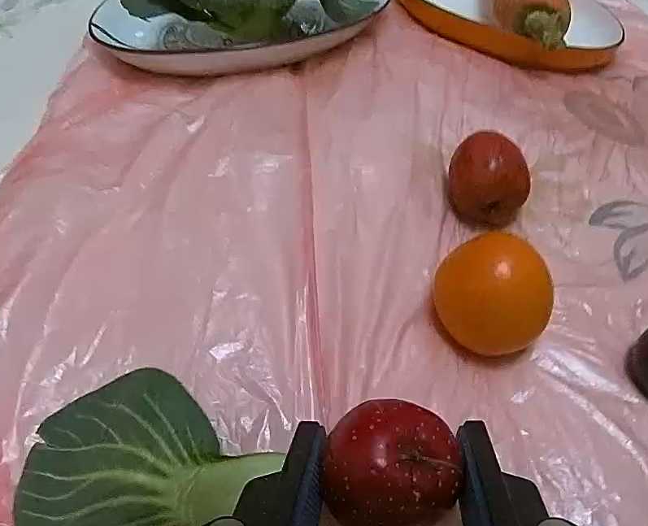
[INFO] camera depth of the surface at (619, 115) (metres): 0.241
[INFO] camera depth of the surface at (323, 387) (metres): 0.136
[INFO] camera depth of the surface at (269, 102) (metres): 0.221
[INFO] camera depth of the surface at (271, 119) (metres): 0.211
[INFO] camera depth of the surface at (502, 464) (metres): 0.127
